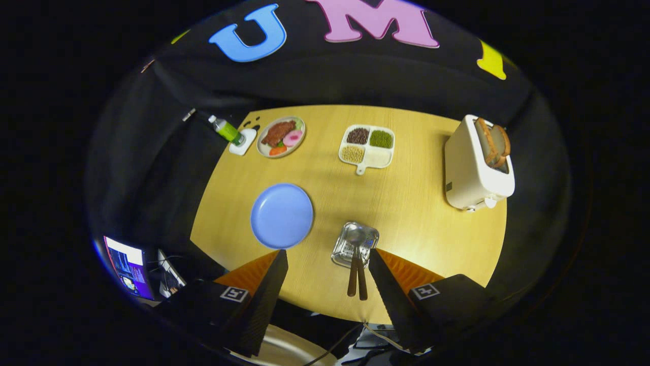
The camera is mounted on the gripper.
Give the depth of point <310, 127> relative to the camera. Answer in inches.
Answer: 23.4 in
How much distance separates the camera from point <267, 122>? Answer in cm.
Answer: 68.7 cm
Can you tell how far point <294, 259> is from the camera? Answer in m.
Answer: 0.402 m
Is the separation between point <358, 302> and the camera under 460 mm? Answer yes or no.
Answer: Yes
